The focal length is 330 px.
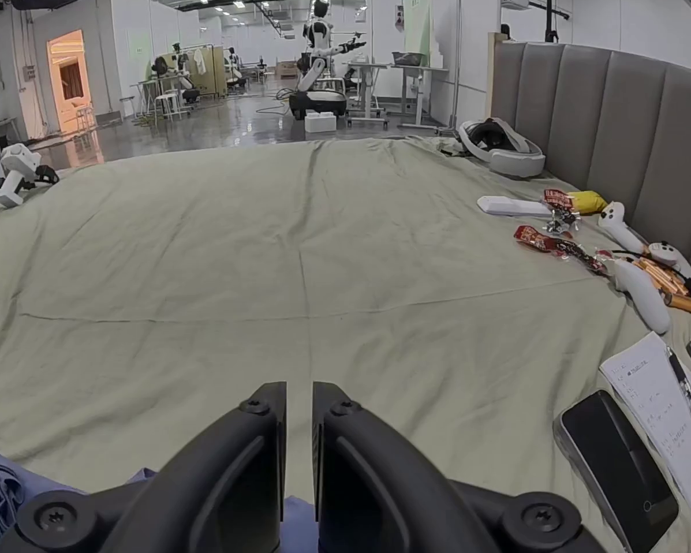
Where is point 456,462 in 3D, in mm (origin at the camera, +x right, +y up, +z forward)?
(87, -139, 217)

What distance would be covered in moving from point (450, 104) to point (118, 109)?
6.172 meters

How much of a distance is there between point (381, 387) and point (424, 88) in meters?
4.382

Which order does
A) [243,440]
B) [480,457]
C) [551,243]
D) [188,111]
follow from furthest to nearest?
[188,111] → [551,243] → [480,457] → [243,440]

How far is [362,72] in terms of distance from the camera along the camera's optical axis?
3.531 m

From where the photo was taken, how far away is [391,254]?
43.7cm

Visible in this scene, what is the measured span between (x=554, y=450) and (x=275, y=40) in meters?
7.186

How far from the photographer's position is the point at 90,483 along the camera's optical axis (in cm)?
16.3

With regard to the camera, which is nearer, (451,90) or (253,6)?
(451,90)

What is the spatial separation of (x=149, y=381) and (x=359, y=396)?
186 mm

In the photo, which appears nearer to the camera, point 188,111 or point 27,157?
point 27,157

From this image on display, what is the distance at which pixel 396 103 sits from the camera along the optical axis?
4.739m

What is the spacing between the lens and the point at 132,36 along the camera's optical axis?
447.7 centimetres

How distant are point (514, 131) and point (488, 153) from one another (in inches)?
4.18

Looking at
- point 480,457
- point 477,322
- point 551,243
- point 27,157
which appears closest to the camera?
point 480,457

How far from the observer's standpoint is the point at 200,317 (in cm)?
32.4

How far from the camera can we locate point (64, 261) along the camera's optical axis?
0.383m

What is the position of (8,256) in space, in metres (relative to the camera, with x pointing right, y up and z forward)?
(-0.611, 0.024, 0.383)

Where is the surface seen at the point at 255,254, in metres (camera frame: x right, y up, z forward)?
(-0.120, 0.028, 0.427)

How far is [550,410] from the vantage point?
0.808 feet

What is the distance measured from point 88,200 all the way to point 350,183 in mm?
605

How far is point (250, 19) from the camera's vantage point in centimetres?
517.3

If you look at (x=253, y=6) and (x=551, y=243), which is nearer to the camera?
(x=551, y=243)
